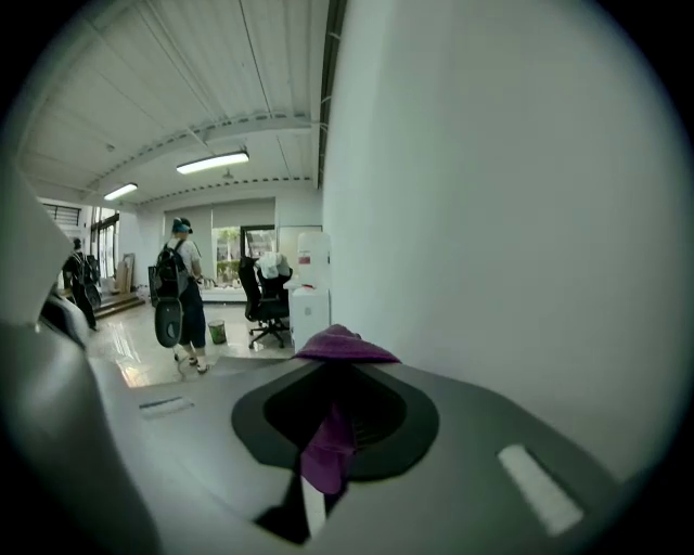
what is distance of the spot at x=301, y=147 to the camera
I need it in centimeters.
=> 212.3
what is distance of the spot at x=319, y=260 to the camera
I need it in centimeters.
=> 122.9
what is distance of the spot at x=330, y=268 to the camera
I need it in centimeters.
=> 124.9
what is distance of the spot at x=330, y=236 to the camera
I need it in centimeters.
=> 121.6
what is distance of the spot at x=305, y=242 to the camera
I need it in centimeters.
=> 121.6
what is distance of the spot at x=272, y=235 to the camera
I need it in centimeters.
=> 363.3
